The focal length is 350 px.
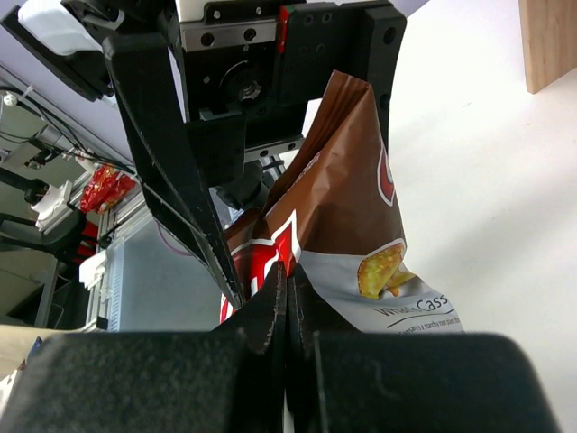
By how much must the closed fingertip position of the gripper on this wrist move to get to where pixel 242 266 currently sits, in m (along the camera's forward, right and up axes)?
(0.030, -0.024, -0.004)

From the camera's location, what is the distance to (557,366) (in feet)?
0.10

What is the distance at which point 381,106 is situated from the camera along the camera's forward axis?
194 millimetres

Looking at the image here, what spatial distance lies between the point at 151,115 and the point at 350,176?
0.08m

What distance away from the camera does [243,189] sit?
59.3 centimetres

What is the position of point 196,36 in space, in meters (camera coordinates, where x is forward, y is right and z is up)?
(0.150, -0.041, 0.079)

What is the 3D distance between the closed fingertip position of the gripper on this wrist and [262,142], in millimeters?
102

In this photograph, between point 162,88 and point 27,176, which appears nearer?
point 162,88

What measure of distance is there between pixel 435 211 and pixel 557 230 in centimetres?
14.3

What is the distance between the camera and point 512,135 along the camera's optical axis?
1.620 ft

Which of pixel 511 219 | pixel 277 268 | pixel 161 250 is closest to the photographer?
pixel 277 268

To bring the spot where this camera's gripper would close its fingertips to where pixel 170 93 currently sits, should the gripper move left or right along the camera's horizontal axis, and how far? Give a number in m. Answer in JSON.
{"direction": "left", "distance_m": 0.046}

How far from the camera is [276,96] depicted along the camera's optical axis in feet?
0.62

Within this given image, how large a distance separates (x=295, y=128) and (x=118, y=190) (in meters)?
1.00

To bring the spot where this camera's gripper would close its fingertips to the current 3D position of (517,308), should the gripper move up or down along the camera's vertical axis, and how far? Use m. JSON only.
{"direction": "down", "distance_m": 0.077}

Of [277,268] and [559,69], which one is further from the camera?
[559,69]

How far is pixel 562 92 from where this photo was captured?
1.595ft

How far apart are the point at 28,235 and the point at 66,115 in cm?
130.8

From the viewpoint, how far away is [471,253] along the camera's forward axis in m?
0.44

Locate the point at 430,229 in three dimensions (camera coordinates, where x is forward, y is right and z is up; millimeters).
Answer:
(488, 192, -13)

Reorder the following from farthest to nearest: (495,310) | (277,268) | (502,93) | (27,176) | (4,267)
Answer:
(4,267), (27,176), (502,93), (495,310), (277,268)

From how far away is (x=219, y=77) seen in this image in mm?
174

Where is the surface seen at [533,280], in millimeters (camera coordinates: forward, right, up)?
(388, 268, -67)

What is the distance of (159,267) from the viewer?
80.2 cm

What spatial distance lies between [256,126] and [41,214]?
1458 mm
